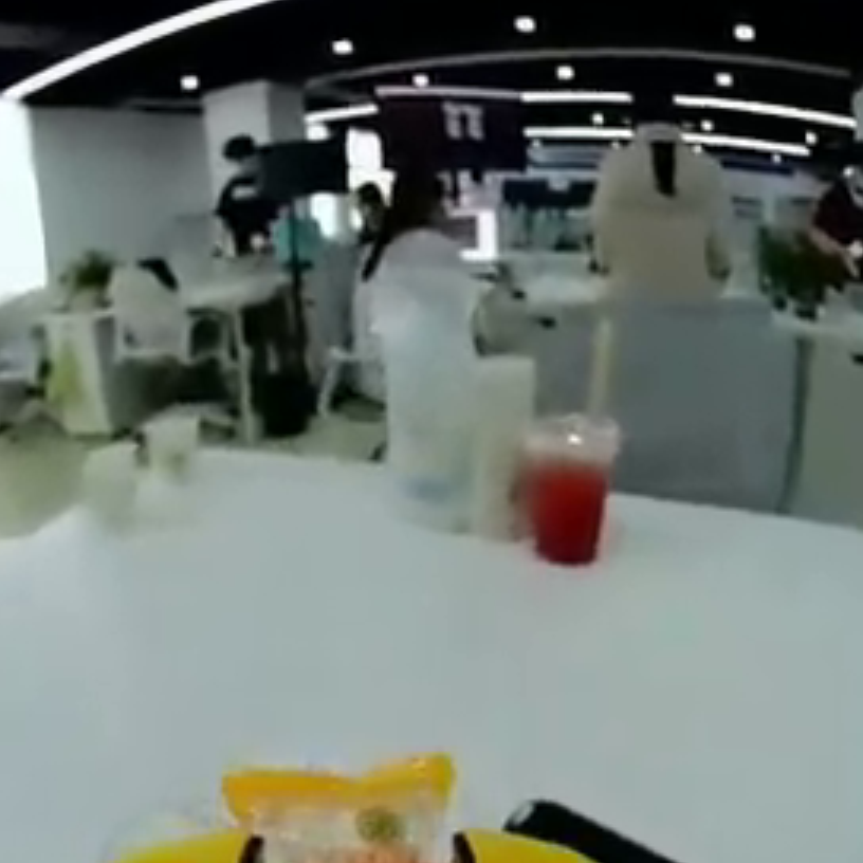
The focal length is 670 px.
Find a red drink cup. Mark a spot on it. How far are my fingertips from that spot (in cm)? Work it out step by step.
Where the fingertips would meet: at (416, 798), depth ≈ 12.8 cm
Red drink cup: at (572, 452), depth ≈ 57.2 cm
Forward = object depth − fingertip depth = 57.2 − 12.8 = 44.4 cm
Right of the fingertips ≈ 17.6 cm
Down from the fingertips ≈ -11.9 cm
Distance = √(forward² + right² + down²) = √(44.4² + 17.6² + (-11.9)²) = 49.2 cm
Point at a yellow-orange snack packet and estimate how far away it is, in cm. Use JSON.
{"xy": [353, 845], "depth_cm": 12.0}
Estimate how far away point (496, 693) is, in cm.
45.9
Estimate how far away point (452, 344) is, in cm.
62.5
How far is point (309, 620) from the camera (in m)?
0.56
